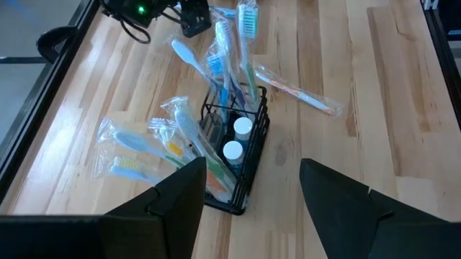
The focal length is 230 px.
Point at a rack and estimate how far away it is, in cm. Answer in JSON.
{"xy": [220, 135], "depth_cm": 30.5}
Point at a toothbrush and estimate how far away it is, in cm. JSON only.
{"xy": [247, 13], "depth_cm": 20.3}
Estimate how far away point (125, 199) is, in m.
0.370
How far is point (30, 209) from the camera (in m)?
0.389
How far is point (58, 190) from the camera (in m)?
0.396
